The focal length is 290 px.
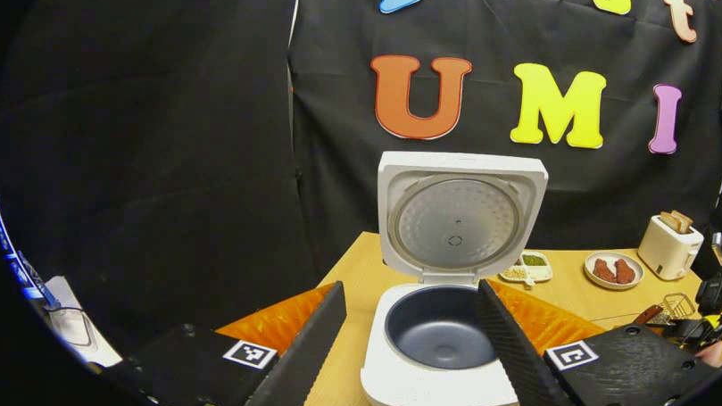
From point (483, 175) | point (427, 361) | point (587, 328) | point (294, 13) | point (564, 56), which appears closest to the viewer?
point (587, 328)

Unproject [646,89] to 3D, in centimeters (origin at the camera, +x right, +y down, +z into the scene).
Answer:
(93.6, -39.8, 50.8)

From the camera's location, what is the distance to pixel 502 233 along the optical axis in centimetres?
37.0

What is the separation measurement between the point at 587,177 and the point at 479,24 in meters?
0.662

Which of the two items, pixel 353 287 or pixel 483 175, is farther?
pixel 353 287

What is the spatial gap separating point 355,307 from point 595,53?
1.067 meters

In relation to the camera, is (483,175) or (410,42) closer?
(483,175)

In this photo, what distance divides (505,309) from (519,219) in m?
0.282

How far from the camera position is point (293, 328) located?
0.110 metres

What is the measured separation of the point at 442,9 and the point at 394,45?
0.675ft

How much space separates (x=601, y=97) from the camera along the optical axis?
23.52 inches

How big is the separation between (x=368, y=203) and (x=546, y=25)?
0.891 meters

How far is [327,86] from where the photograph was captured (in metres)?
0.831

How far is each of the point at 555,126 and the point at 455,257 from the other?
63.0 cm

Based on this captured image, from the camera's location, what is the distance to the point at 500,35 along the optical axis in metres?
0.635

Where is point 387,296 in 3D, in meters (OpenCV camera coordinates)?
(0.036, 0.169, 0.429)

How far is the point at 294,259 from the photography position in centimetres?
100.9

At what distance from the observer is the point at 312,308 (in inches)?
5.14

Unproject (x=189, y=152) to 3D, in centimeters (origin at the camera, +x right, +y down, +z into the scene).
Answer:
(-44.0, -12.0, 61.4)

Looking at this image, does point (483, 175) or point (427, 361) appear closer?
point (483, 175)

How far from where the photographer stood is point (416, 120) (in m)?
0.808

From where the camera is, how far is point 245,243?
0.827 metres

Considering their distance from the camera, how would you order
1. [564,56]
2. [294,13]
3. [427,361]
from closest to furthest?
[427,361], [564,56], [294,13]
